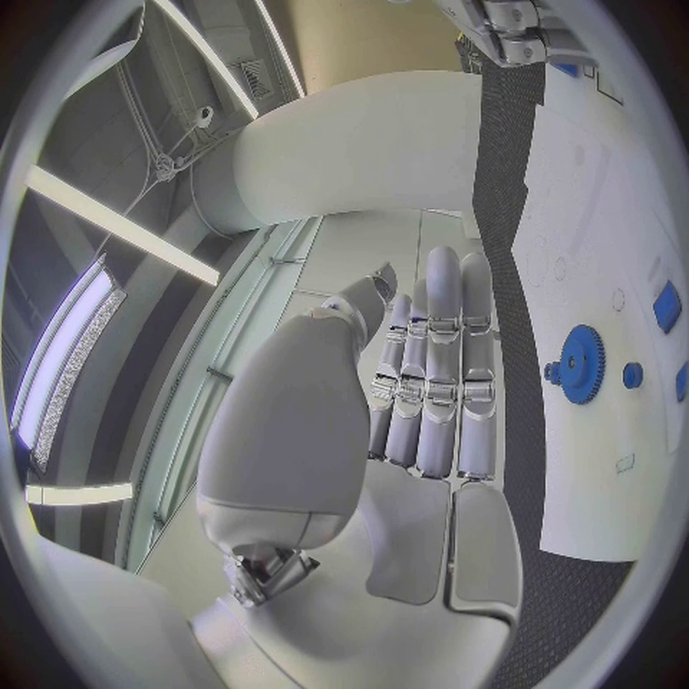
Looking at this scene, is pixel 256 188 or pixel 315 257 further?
pixel 315 257

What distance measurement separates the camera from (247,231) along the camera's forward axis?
1693 mm

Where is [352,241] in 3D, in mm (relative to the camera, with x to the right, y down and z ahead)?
(37, -707, 1569)

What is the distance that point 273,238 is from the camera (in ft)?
6.354

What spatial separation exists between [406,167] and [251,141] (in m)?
0.980

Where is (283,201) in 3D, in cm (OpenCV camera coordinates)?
(-46.5, -83.5, 122.6)

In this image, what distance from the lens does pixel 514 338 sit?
10.92 inches

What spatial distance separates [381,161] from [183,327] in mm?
1792

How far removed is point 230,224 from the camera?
150.4 cm

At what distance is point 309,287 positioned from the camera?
1.465 metres

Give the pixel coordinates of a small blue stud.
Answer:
(632, 373)

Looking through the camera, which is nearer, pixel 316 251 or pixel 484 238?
pixel 484 238

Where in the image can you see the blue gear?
(579, 363)

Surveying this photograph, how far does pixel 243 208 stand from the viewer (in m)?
1.337

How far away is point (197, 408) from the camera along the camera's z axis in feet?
4.561

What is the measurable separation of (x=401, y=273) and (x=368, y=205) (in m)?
0.439

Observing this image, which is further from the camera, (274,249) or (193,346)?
(274,249)

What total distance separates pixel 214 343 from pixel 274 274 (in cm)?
80.8

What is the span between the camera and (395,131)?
2.342 ft
